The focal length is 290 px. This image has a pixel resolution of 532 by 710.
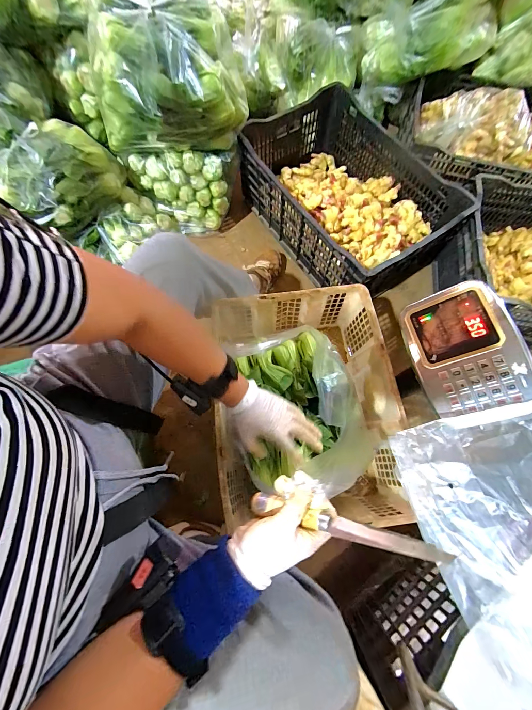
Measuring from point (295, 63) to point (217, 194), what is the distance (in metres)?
0.489

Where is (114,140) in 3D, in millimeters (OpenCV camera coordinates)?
(-409, -577, 786)

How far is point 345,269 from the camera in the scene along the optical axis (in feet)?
2.490

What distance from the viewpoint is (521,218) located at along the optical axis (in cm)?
86.8

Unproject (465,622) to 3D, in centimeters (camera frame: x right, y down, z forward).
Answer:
(24.6, 33.1, 35.6)

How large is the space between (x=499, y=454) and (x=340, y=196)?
81.5 cm

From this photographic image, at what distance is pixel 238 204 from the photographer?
100.1 centimetres

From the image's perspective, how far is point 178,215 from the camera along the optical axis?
0.925m

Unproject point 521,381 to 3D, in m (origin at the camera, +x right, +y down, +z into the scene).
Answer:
(0.386, 0.040, 0.437)

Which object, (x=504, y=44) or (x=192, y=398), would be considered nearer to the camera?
(x=192, y=398)

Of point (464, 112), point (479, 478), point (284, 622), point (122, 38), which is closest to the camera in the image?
point (284, 622)

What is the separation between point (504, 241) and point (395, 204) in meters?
0.339

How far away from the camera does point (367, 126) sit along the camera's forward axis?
946mm

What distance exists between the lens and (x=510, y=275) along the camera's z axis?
80.2 centimetres

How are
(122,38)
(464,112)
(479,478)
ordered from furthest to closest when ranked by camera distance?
(464,112) > (122,38) > (479,478)

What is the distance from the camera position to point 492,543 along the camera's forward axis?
1.261 ft

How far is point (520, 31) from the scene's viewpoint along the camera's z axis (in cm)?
84.7

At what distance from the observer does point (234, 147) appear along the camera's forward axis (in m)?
0.824

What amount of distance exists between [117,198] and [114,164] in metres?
0.119

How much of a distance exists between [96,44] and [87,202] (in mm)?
327

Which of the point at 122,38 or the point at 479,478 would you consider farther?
the point at 122,38

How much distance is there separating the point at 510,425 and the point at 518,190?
30.23 inches
